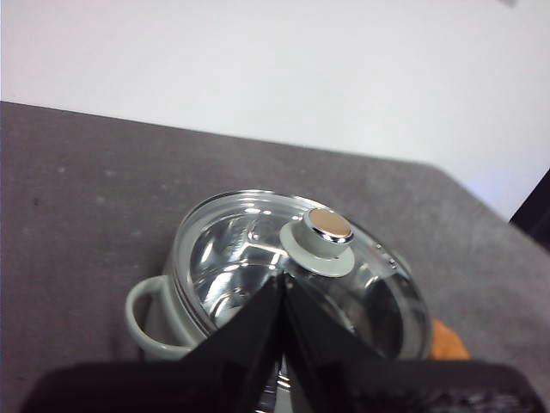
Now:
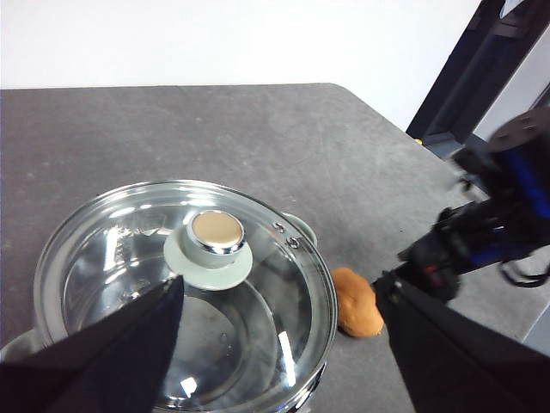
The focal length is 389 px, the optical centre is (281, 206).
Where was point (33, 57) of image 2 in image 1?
[182, 102]
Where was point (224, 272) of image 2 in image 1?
[329, 263]
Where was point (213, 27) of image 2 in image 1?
[329, 98]
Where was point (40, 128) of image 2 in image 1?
[177, 156]
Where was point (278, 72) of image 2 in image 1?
[380, 146]
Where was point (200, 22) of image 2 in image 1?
[319, 92]
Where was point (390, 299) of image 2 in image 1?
on the gripper
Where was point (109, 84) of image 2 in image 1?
[234, 134]
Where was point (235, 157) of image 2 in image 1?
[332, 207]
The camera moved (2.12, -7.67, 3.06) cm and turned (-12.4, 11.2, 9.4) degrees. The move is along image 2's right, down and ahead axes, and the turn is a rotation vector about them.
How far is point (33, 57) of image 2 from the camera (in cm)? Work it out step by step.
Match in image 1: (182, 102)
Lens distortion: small
Corrected for the turn = (182, 102) rotated by (12.4, -11.2, -9.4) degrees = (56, 20)
Disparity in y = 20 − 57 = -37 px
Pixels from centre = 20 − 206 = -186 px
Depth = (focal length × move down − pixels from centre × move ahead) ÷ disparity = (389 × (-7.67) − (-186) × 3.06) ÷ (-37) = (-2983.63 − (-569.16)) ÷ (-37) = -2414.47 ÷ (-37) = 65.3 cm
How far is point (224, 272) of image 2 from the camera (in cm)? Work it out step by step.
Match in image 1: (329, 263)
Lens distortion: small
Corrected for the turn = (329, 263) rotated by (12.4, -11.2, -9.4) degrees = (254, 176)
Disparity in y = 176 − 272 = -96 px
Pixels from centre = 176 − 206 = -30 px
Depth = (focal length × move down − pixels from centre × move ahead) ÷ disparity = (389 × (-7.67) − (-30) × 3.06) ÷ (-96) = (-2983.63 − (-91.8)) ÷ (-96) = -2891.83 ÷ (-96) = 30.1 cm
